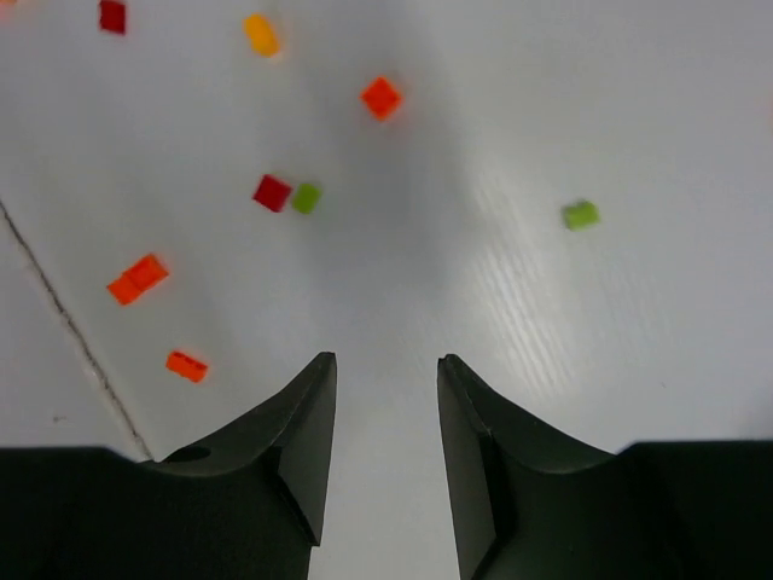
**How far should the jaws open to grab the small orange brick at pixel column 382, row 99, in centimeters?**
About 1.8 cm.

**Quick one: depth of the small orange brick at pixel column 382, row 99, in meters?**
About 0.245 m.

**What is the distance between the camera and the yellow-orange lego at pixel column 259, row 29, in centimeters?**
The depth is 24.3 cm.

